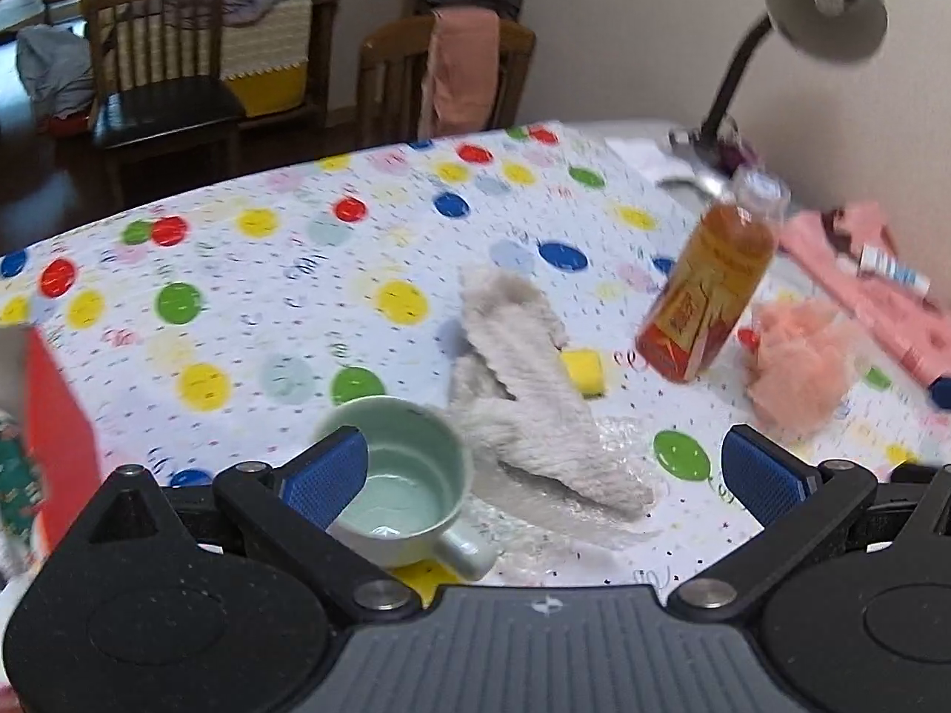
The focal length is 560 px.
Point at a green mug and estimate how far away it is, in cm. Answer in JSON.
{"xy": [395, 486], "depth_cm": 30.8}
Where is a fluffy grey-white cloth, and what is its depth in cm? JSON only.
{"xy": [529, 375], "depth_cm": 38.3}
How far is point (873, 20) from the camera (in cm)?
46.4
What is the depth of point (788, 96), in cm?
82.1
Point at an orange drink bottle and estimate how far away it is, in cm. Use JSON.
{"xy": [714, 287], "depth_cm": 39.9}
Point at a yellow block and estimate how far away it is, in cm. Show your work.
Location: (584, 371)
Endpoints: (579, 349), (590, 398)
Size in pixels = sqrt((590 - 579)^2 + (398 - 349)^2) = 50 px
True size ≈ 3.9 cm
Distance = focal length * true size / size in pixels = 560 * 3.9 / 50 = 43.7 cm
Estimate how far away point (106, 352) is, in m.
0.325
